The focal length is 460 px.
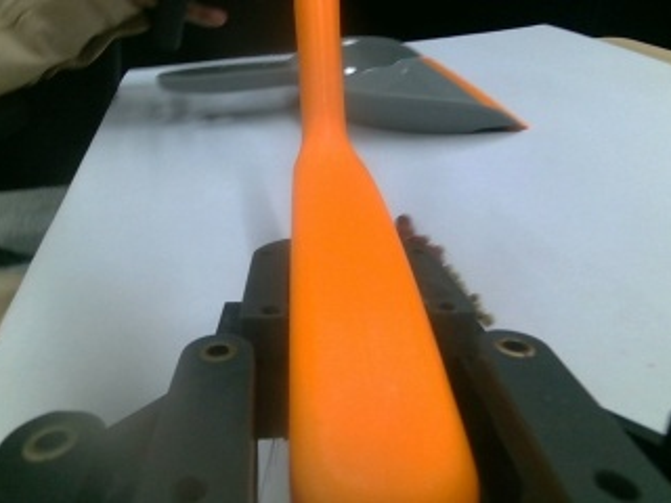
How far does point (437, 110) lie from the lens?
1.010ft

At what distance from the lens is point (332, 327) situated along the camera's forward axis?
76 millimetres

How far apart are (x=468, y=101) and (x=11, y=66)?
1.114 feet

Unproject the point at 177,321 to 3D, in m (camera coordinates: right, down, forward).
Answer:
(-0.065, 0.029, 0.182)

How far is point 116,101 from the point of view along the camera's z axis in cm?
39.8

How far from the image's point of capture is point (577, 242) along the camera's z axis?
8.70 inches

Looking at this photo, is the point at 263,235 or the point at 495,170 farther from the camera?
the point at 495,170

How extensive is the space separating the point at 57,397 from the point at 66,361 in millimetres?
16

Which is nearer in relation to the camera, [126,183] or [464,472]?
[464,472]

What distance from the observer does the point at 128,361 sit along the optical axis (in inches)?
6.49

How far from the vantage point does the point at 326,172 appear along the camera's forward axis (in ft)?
0.350

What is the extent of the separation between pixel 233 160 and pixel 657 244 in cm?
23.5

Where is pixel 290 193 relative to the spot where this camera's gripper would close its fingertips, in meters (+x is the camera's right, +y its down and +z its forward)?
(-0.026, -0.040, 0.149)

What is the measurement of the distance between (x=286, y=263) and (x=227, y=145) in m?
0.238

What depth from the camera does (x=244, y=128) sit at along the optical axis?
0.341m

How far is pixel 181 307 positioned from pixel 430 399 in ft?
0.477

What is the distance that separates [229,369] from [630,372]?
0.151 meters

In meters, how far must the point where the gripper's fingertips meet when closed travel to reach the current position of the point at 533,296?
0.113

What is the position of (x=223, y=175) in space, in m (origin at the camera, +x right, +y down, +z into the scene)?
(-0.071, -0.048, 0.283)

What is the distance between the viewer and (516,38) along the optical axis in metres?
0.520

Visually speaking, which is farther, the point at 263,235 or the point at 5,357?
the point at 263,235

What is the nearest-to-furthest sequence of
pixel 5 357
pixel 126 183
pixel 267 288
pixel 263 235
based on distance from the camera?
pixel 267 288, pixel 5 357, pixel 263 235, pixel 126 183

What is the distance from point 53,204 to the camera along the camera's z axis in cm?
155.5

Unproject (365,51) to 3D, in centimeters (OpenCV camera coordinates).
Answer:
(2.8, -18.9, 43.2)

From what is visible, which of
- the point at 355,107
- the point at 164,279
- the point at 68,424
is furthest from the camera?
the point at 355,107

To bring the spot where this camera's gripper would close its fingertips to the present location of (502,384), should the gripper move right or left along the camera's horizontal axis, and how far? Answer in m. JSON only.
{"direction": "right", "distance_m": 0.024}

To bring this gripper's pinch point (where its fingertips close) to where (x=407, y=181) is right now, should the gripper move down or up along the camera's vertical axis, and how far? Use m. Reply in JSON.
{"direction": "up", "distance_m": 0.047}
